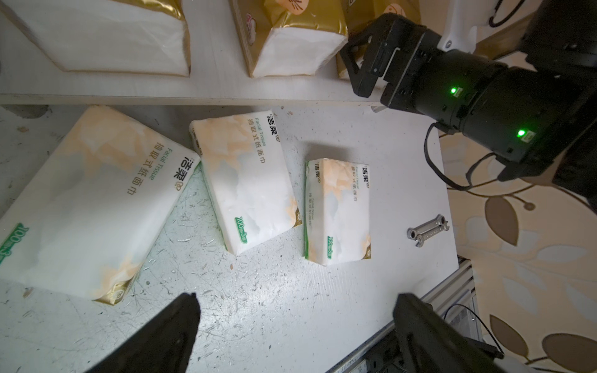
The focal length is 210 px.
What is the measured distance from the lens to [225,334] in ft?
0.82

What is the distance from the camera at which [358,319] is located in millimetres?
354

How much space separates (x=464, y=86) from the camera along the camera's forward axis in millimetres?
168

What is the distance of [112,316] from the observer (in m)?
0.20

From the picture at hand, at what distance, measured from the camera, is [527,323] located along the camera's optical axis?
48.5 centimetres

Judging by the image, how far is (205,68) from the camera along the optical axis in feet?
0.65

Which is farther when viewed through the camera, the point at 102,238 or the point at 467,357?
the point at 102,238

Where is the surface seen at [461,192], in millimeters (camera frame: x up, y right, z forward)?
(-16, 437, 553)

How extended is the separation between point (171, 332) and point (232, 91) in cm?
19.3

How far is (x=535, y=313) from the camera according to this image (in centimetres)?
47.1

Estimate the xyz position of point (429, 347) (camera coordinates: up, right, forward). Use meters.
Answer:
(-0.053, 0.047, 0.074)

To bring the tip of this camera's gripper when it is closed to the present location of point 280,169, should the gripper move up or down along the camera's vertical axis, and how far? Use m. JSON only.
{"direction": "up", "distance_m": 0.068}

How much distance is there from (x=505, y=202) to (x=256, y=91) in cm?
60.5

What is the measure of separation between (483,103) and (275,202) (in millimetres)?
198

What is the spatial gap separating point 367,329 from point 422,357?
0.34 m

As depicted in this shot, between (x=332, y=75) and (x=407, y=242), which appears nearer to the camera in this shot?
(x=332, y=75)

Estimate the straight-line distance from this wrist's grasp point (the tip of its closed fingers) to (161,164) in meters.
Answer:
0.16

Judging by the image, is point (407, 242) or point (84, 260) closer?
point (84, 260)

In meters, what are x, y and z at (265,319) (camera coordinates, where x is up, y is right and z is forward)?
(-0.165, -0.043, 0.276)

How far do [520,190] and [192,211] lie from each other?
655mm

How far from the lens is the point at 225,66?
20.6cm

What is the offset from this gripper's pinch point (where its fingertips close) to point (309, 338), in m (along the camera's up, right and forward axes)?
(-0.160, 0.017, 0.211)

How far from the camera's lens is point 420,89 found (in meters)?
0.20

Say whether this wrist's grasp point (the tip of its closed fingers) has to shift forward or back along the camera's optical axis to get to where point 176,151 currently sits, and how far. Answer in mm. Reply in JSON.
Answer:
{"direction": "forward", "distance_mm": 95}

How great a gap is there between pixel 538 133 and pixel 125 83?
0.30 m

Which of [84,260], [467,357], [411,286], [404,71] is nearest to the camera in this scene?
[467,357]

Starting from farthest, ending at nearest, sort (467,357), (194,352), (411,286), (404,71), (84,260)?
(411,286) → (194,352) → (404,71) → (84,260) → (467,357)
